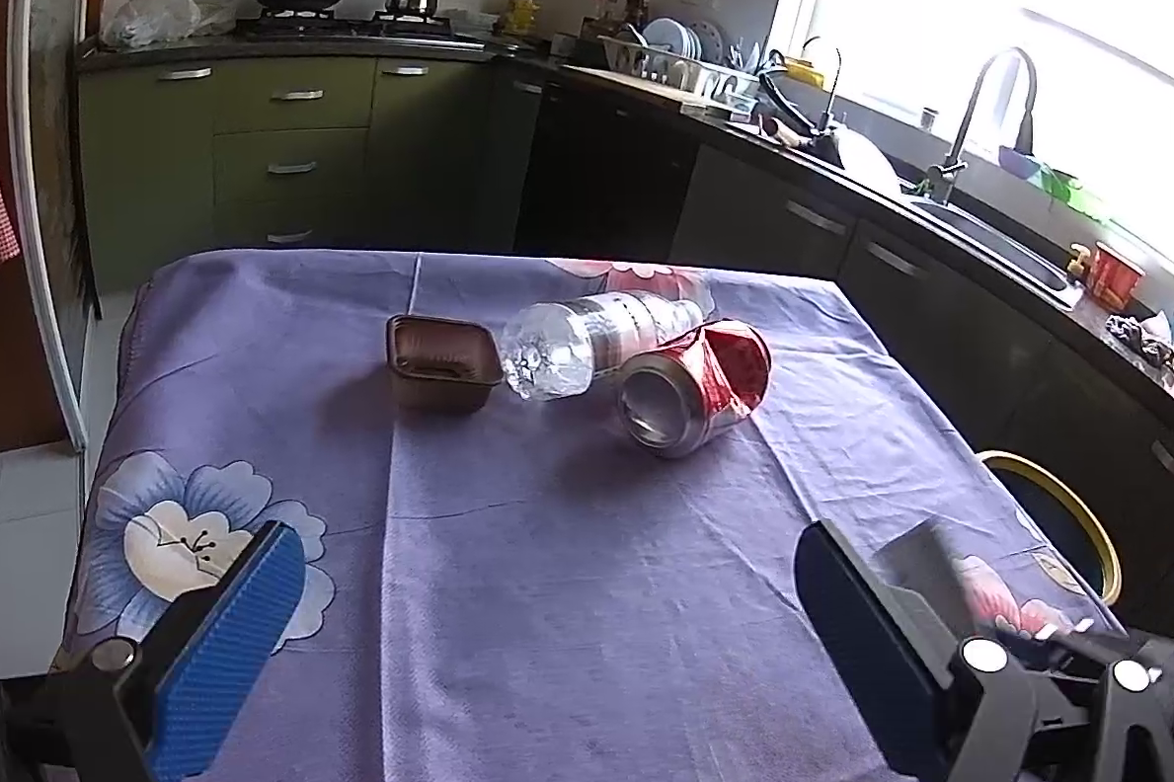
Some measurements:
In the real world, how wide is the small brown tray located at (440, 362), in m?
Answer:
0.071
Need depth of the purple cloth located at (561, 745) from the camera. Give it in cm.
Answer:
20.5
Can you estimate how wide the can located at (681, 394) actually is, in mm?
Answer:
62
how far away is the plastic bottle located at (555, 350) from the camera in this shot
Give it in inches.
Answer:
14.5
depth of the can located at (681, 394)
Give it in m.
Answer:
0.337
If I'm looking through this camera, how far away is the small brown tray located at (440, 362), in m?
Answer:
0.378
